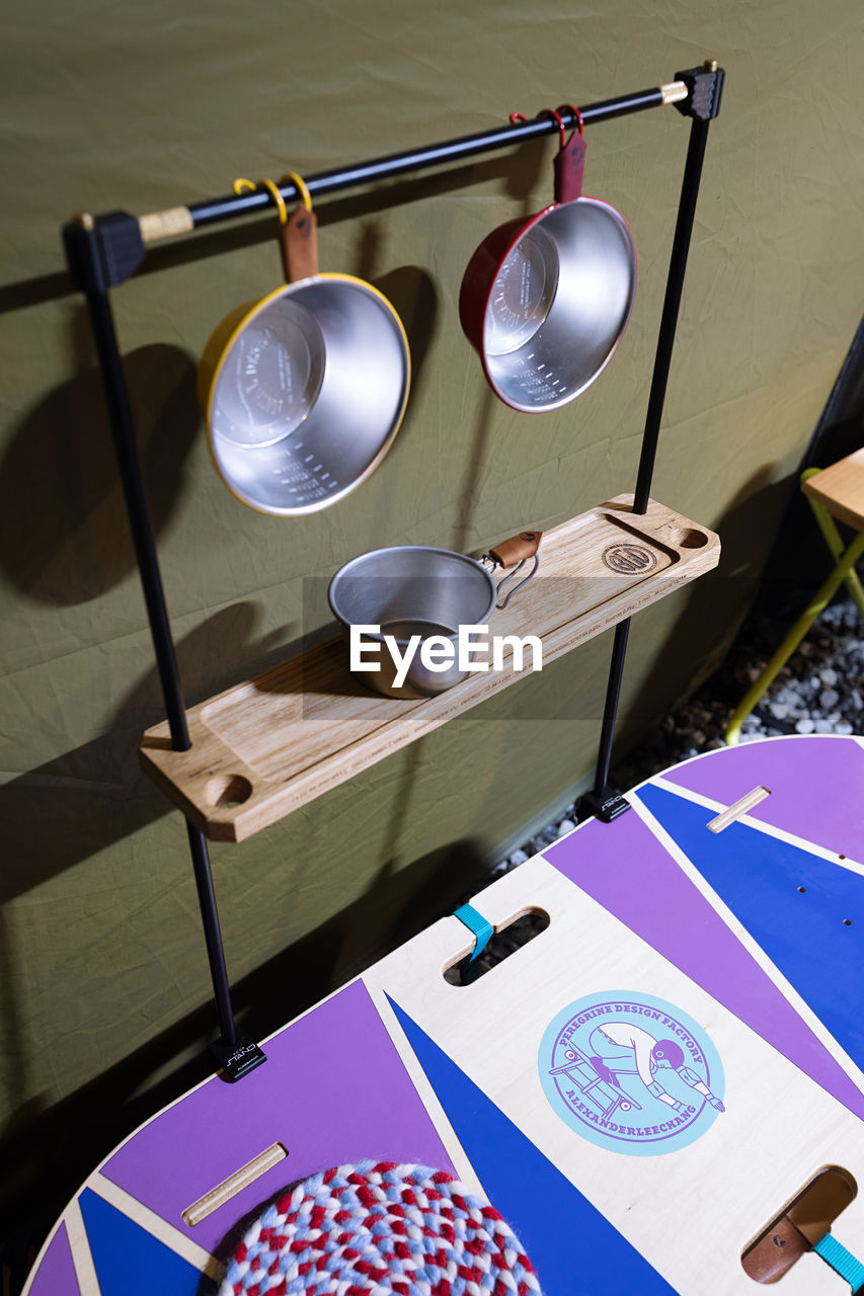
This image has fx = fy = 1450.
### In this image, is the metal cup at x=550, y=293 narrower than 15 centimetres? Reply YES or NO.
YES

### Who is nearer to the camera, the black pole end cap at x=102, y=250 or the metal cup at x=550, y=293?
the black pole end cap

### Is the hanging metal pot at x=305, y=381's width under 10 centimetres? Reply YES or NO.
NO

### Estimate the camera's range to the wooden shelf board. Answer in centimeters. Roughly is fine. Don't use digits.
ninety-six centimetres

### how wide would u say the black pole end cap at x=102, y=250 is
Answer in centimeters. Roughly is fine. Don't use digits.
four centimetres

### Quick question, how long is the black metal pole at x=162, y=657, in centimeters? Roughly is fine. Don't use digits.
forty-nine centimetres

### Can you estimate how far the metal cup at x=550, y=293 is from the hanging metal pot at x=305, y=381, in centimeters? Roughly is fine. Don't use digits.
twenty centimetres

### How much length does the hanging metal pot at x=305, y=381 have, in centimeters? Roughly is fine. Don't use digits.
twenty centimetres

